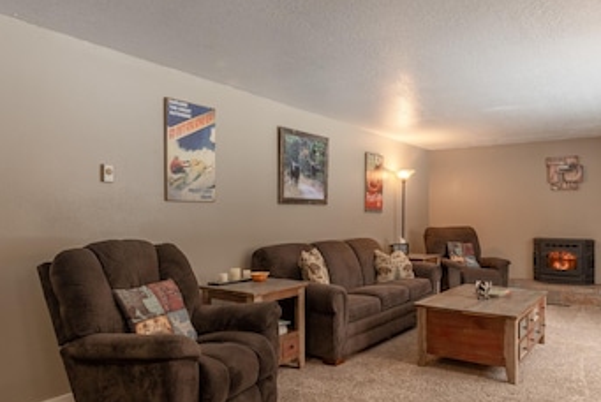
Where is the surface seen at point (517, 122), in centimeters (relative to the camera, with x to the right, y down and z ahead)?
(258, -92, 535)

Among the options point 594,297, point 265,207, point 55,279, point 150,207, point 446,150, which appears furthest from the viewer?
point 446,150

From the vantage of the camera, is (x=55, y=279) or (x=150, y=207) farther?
(x=150, y=207)

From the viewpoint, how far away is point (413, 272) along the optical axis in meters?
5.32

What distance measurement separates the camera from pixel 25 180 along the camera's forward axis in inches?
112

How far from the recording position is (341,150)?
18.3 ft

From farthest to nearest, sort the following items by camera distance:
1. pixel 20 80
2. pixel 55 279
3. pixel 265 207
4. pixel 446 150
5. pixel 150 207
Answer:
pixel 446 150
pixel 265 207
pixel 150 207
pixel 20 80
pixel 55 279

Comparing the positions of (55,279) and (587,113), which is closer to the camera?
(55,279)

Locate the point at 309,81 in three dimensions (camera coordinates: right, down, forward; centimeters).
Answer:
(9, -98, 392)

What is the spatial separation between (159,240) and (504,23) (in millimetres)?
2733

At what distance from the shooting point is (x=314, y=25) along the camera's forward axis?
2771 millimetres

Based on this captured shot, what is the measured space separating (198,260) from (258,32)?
185 cm

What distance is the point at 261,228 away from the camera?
444 cm

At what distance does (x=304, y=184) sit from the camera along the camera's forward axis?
4.93m

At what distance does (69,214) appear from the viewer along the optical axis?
3027 mm

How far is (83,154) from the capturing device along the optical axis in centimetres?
311

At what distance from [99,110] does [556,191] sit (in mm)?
6000

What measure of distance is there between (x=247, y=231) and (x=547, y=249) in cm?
450

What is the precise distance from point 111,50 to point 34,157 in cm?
92

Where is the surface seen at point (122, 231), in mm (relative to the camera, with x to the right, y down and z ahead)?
(-1209, 220, 3304)

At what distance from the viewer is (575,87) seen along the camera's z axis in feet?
12.7

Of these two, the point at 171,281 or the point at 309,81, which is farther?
the point at 309,81

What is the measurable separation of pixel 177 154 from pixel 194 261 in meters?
0.86
